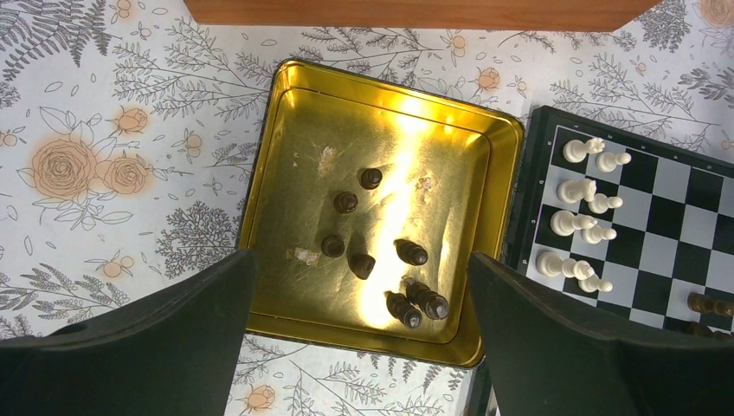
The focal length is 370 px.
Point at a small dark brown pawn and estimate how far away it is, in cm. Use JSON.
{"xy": [401, 309], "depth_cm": 25.5}
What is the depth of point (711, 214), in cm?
31.0
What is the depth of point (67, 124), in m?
0.256
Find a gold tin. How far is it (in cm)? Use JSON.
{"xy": [350, 123], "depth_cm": 28.0}
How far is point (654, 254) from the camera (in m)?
0.301
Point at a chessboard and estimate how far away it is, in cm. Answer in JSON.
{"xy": [666, 259], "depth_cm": 30.2}
